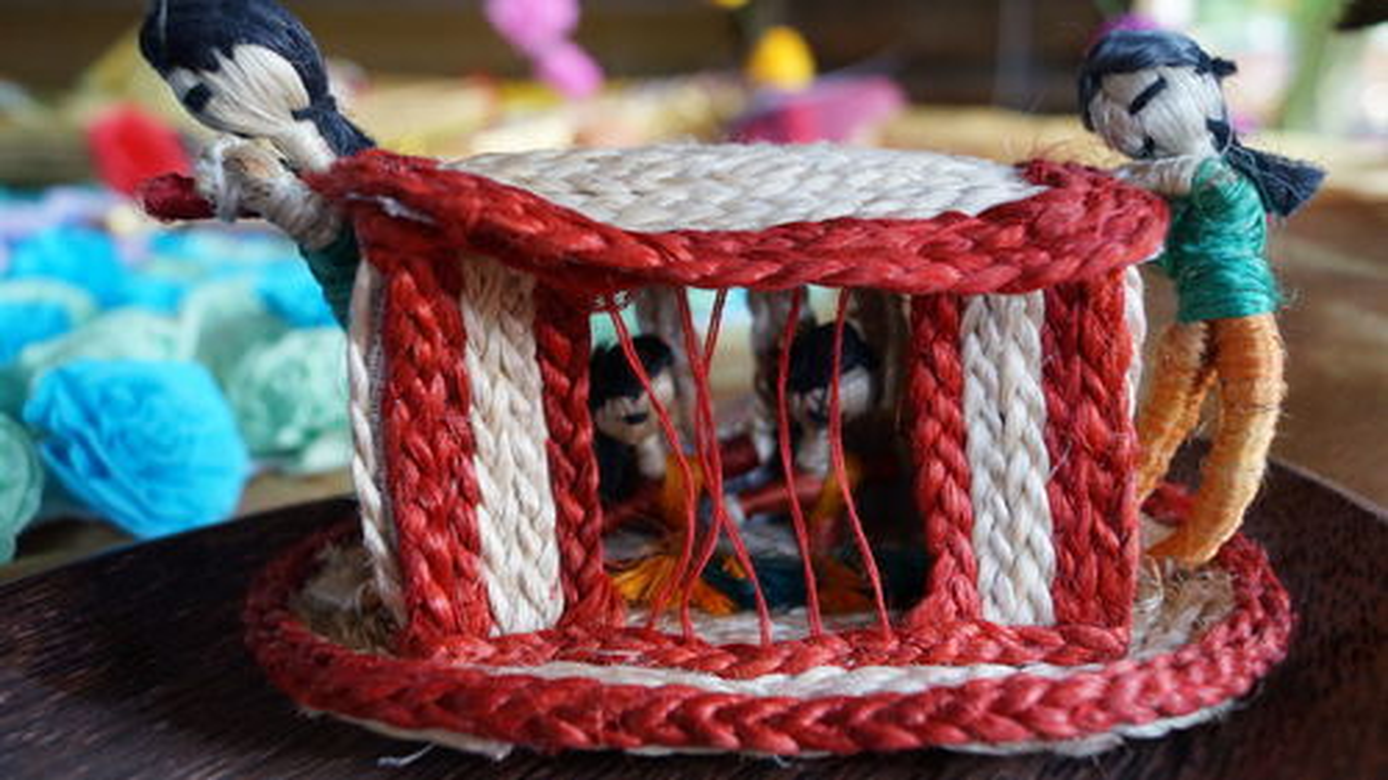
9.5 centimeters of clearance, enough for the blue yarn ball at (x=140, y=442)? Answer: yes
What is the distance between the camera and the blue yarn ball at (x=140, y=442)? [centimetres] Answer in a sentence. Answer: Relative to the camera, the blue yarn ball at (x=140, y=442) sits at a depth of 37.7 centimeters.
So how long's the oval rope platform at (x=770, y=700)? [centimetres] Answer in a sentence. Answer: The physical length of the oval rope platform at (x=770, y=700) comes to roughly 12.9 centimeters.
